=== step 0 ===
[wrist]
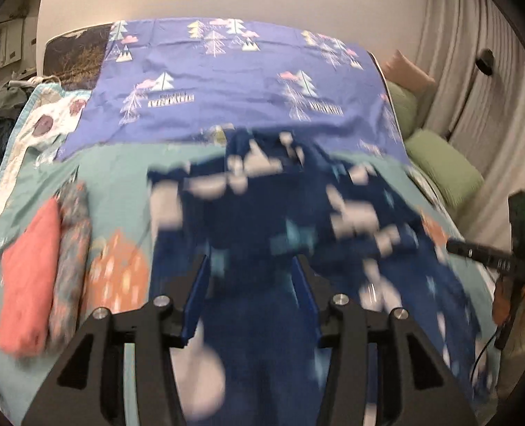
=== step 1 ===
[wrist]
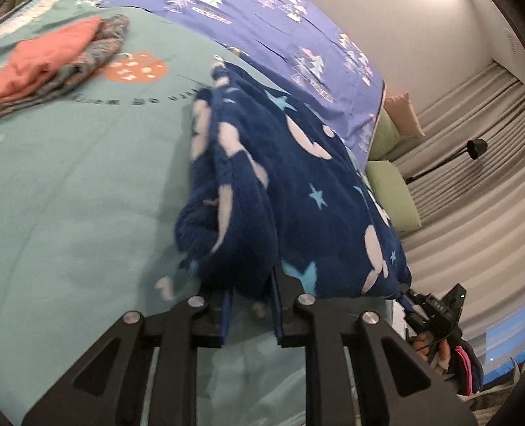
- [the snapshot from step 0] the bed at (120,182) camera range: 12.2 in
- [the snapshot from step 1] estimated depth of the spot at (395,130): 50.2 in
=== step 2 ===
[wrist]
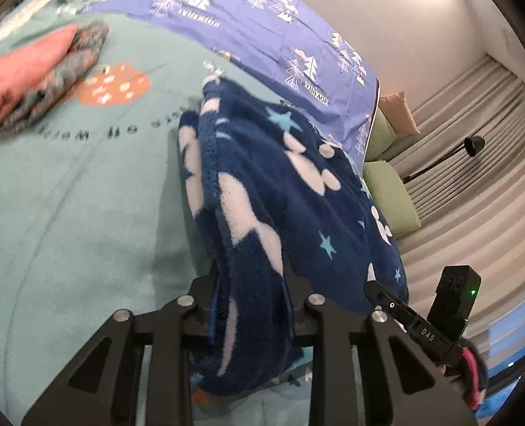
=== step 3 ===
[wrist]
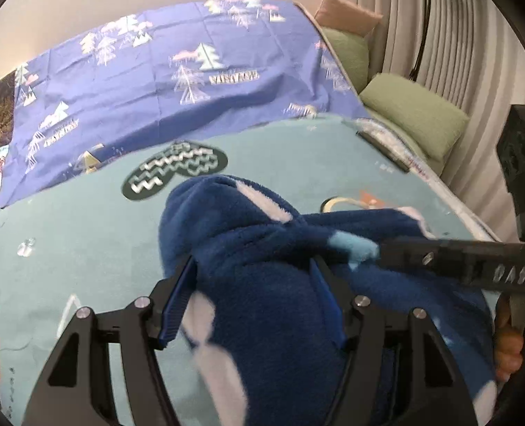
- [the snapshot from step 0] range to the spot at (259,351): 5.7 in
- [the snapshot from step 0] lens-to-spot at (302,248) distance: 8.2 in
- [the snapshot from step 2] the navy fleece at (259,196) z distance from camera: 5.0 in
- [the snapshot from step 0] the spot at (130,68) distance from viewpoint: 24.6 in
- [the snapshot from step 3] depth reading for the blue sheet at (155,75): 19.7 in
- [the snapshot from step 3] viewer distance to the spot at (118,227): 7.3 in
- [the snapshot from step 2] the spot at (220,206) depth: 3.9 in
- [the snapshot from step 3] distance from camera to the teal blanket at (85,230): 7.0 in
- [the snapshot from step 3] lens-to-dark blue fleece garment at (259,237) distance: 4.5 in
